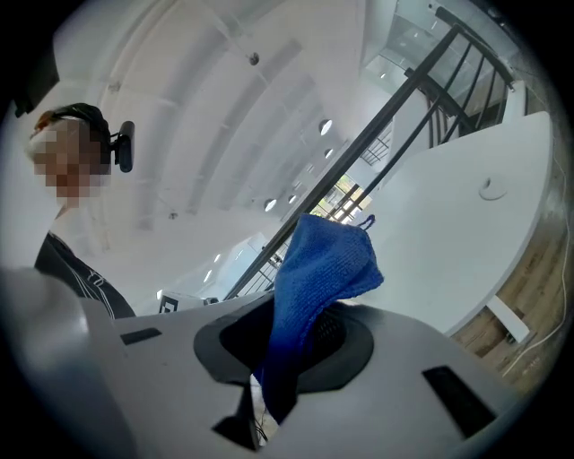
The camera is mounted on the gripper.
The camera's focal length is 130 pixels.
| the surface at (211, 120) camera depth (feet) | 7 |
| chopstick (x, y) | not visible |
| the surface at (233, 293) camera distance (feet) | 4 |
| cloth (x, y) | (314, 278) |
